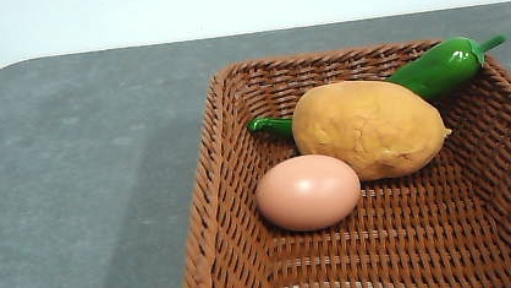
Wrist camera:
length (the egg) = 6.0 centimeters
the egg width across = 4.2 centimeters
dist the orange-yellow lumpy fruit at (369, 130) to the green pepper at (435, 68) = 8.4 centimeters
